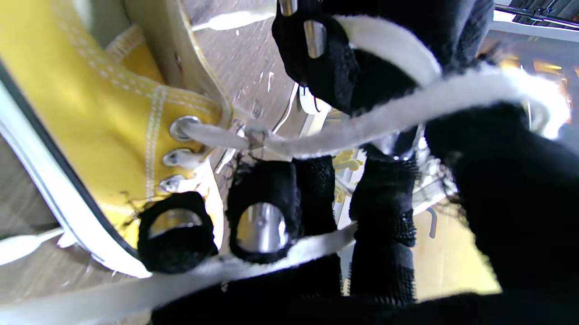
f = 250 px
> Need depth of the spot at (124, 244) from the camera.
Roughly 13 cm from the viewpoint.
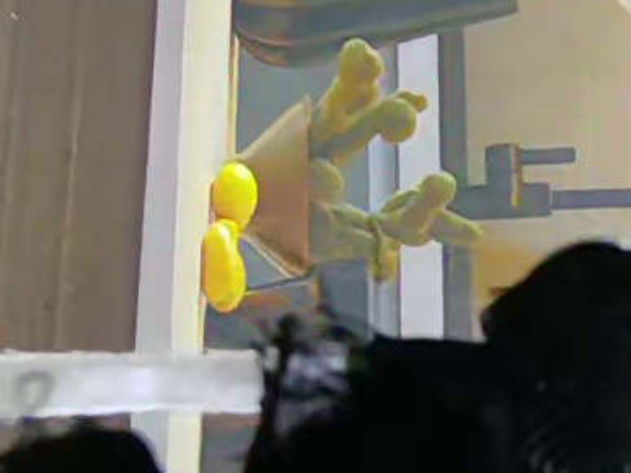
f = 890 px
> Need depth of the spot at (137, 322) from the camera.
Roughly 53 cm from the viewpoint.
